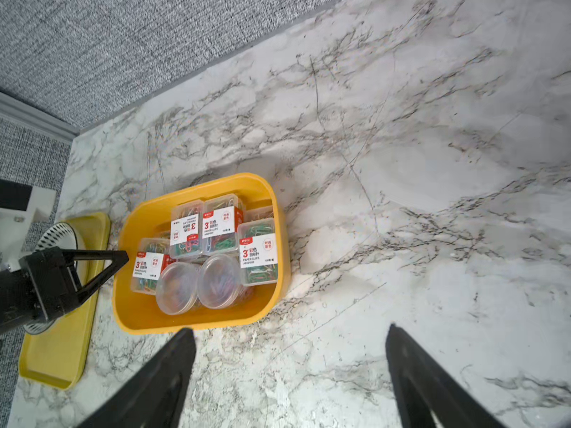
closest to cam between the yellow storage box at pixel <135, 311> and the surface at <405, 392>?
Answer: surface at <405, 392>
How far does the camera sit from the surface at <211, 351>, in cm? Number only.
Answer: 34.1
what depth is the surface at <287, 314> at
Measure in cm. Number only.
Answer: 30.7
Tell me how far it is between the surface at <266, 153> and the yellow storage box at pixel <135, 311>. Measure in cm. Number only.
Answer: 27.5
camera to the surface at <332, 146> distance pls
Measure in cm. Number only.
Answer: 33.2
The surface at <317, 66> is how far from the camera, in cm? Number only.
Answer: 37.4
